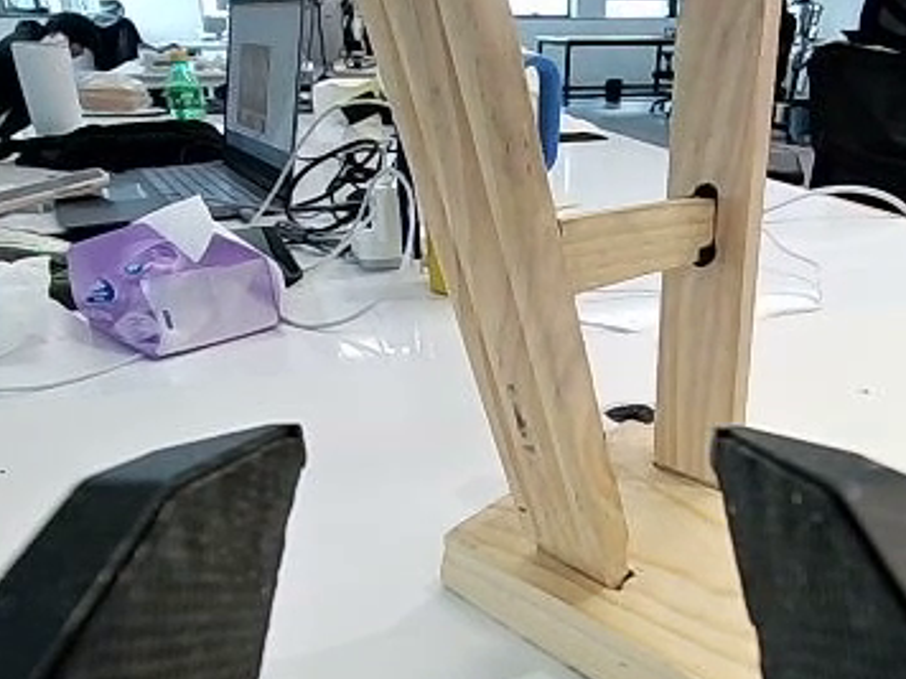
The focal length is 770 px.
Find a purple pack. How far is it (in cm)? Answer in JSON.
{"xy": [166, 293], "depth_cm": 52.5}
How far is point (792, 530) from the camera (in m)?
0.076
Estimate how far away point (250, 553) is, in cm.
8.4
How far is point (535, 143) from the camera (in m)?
0.202
